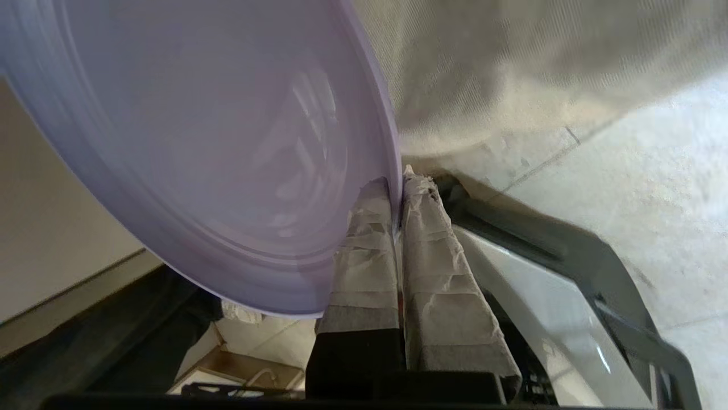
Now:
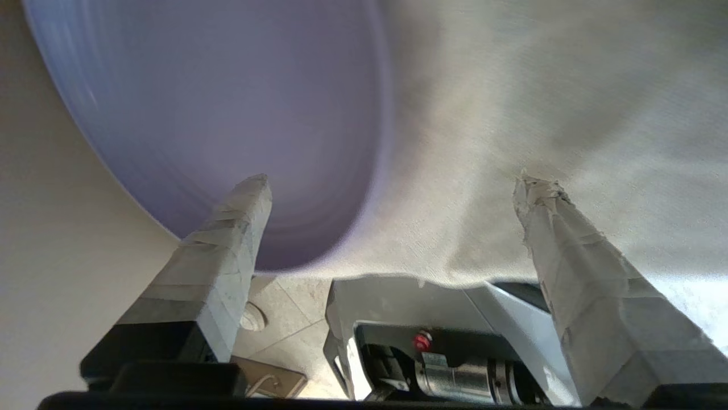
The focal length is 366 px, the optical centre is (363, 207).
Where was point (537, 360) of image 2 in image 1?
[525, 317]
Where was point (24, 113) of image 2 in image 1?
out of view
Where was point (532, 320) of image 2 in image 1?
[517, 273]
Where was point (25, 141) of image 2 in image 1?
out of view
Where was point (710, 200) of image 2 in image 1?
out of view
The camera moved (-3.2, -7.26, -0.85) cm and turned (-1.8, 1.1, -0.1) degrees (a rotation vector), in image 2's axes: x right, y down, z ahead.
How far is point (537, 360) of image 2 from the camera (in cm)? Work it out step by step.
Match in image 1: (525, 317)
Lens distortion: small
Corrected for the turn = (525, 317) rotated by (1.8, -1.1, 0.1) degrees = (515, 304)
Parallax in y = 304 - 360 = -56 px
Pixels from centre = 304 - 207 = 97 px
Depth = (focal length * move down - pixels from centre * move ahead) / parallax = (366 * (-7.26) - 97 * (-0.85)) / (-56) = (-2657.16 - (-82.45)) / (-56) = -2574.71 / (-56) = 46.0 cm
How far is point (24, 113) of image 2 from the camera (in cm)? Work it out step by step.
Match in image 1: out of view, so can't triangulate
Depth by eye: about 20.9 cm
